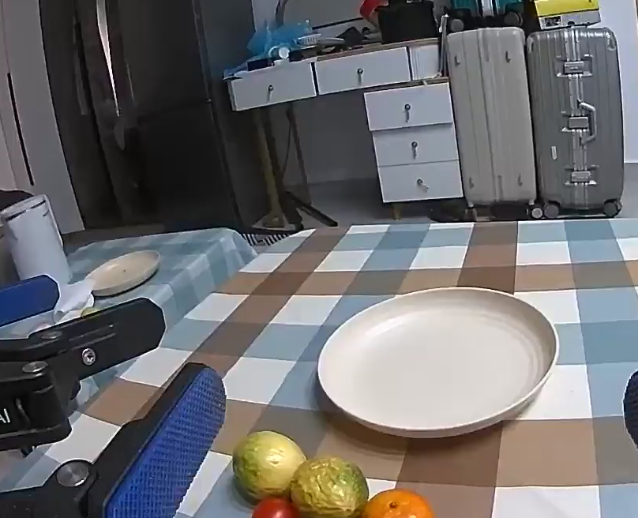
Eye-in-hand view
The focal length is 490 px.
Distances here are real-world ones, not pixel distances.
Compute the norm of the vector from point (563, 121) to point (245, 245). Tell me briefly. About 123.7 centimeters apart.
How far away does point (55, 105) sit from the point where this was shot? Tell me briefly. 269.5 centimeters from the camera.
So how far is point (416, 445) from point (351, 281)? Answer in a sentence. My estimate is 29.9 centimeters.
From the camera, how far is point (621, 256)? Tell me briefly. 48.9 centimeters from the camera.
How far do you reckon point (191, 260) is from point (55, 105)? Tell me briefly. 238.5 centimeters
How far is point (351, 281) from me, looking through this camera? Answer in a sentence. Its depth is about 60.3 centimeters.
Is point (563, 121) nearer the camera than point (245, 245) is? No
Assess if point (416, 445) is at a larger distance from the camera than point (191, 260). No
